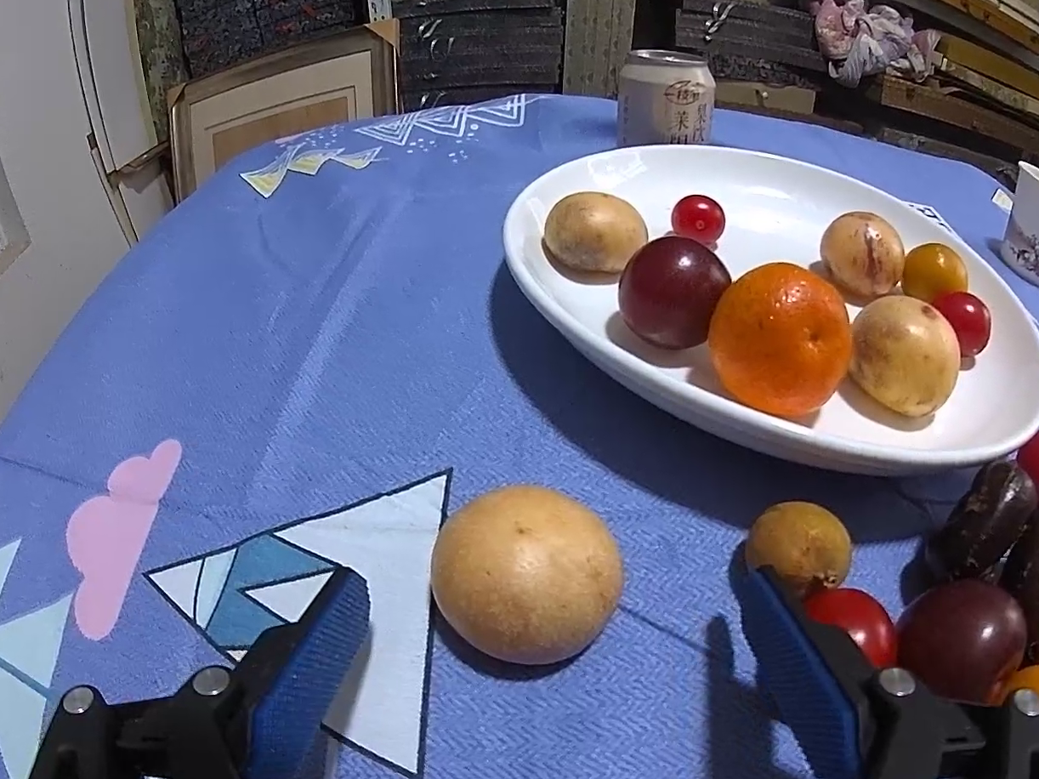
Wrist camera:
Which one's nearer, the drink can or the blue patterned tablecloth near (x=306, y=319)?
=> The blue patterned tablecloth
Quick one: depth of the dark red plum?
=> 0.160m
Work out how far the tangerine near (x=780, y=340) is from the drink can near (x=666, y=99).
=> 0.227m
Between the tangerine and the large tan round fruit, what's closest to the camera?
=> The large tan round fruit
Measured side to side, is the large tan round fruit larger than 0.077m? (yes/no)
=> No
